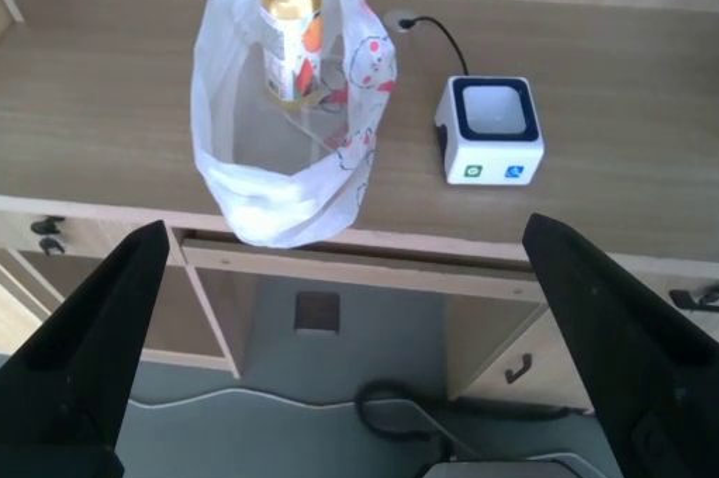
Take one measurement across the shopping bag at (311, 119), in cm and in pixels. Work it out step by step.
True size: about 18.5 cm
Endpoints: (192, 119), (380, 119)
Size in pixels = 380 - 192 = 188 px
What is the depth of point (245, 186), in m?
0.404
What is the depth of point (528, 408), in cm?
108.0
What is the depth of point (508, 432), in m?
1.052
